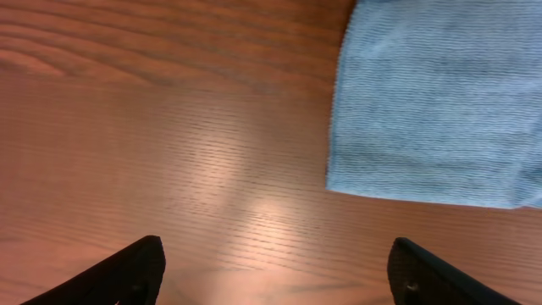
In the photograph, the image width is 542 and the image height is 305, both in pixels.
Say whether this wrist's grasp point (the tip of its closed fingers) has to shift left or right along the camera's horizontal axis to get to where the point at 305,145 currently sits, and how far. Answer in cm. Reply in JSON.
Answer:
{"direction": "right", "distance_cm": 2.8}

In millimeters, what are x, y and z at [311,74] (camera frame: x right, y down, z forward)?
(29, -60, 212)

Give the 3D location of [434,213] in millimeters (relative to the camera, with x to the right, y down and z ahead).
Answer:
(144, 54, 244)

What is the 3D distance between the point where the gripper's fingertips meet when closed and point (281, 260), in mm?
197

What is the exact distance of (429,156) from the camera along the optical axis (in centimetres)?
22.5

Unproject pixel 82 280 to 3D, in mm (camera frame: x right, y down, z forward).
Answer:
(-44, 30, 63)

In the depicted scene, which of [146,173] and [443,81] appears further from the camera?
[146,173]

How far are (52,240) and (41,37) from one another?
20.8cm

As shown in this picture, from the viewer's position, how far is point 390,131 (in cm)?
22.0

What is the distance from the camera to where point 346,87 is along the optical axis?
0.212 metres

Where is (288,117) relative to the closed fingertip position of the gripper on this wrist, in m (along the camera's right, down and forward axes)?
(0.013, -0.063, 0.130)

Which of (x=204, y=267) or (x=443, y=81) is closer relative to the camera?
(x=443, y=81)

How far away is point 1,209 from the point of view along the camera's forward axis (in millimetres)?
285

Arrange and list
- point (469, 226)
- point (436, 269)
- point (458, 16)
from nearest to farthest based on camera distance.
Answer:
point (436, 269) < point (458, 16) < point (469, 226)

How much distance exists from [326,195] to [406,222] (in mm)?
78

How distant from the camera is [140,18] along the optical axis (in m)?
0.207

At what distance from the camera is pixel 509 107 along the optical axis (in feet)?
0.677

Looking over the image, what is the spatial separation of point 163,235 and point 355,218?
0.190m

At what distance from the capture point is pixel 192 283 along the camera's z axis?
29.9 centimetres

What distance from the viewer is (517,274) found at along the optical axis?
0.848ft

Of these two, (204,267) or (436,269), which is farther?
(204,267)

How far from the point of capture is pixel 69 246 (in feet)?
0.969

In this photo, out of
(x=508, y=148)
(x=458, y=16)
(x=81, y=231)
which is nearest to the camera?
(x=458, y=16)

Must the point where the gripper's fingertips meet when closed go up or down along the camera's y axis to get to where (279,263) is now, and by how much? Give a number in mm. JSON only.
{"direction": "down", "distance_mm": 78}

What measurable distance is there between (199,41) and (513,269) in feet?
1.140

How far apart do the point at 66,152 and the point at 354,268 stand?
0.298 m

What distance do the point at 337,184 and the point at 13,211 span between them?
13.09 inches
